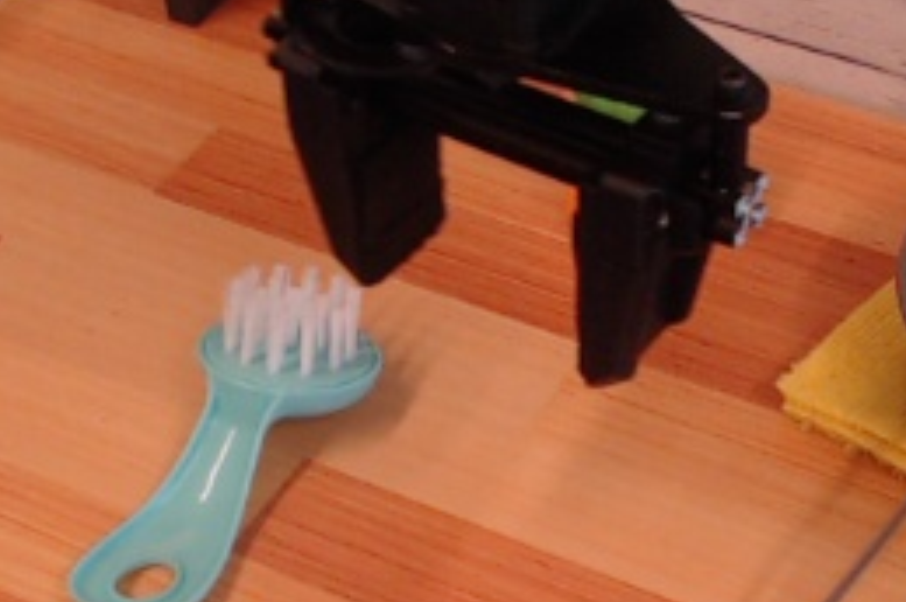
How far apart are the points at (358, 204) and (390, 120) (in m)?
0.017
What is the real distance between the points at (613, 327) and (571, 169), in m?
0.029
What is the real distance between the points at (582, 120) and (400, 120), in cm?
4.9
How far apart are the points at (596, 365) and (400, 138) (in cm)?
5.9
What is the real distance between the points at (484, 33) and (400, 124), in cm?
5.5
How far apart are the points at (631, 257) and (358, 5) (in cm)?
6.5
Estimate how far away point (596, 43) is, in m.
0.353
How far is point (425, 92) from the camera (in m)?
0.378
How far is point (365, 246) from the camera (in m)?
0.404
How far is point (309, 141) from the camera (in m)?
0.389
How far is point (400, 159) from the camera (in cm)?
40.4
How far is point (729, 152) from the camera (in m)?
0.350
